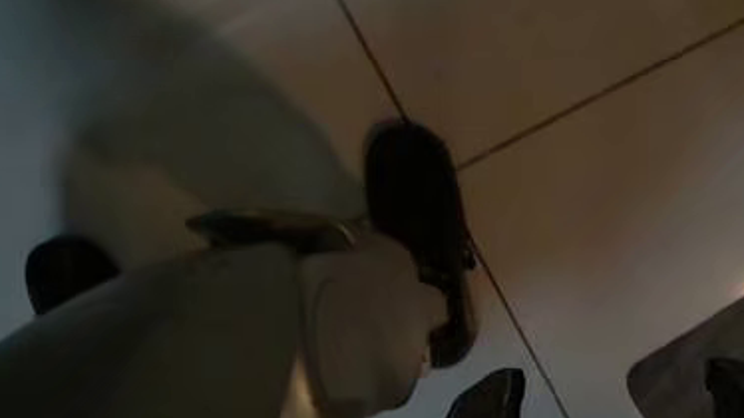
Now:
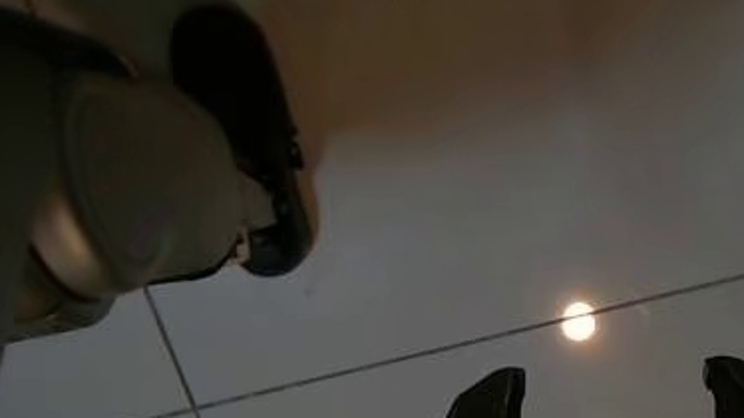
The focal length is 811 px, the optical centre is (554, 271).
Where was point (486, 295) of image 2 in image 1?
out of view
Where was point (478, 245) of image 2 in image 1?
out of view
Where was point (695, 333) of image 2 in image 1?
out of view
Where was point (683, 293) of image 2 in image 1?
out of view
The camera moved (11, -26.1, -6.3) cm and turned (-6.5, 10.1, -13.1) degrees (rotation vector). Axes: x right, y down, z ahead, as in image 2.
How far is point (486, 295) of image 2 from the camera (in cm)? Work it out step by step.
In image 1: out of view, so can't triangulate
Depth by eye ≈ 61.8 cm
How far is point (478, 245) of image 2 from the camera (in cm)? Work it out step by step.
In image 1: out of view, so can't triangulate
Depth by eye ≈ 60.3 cm
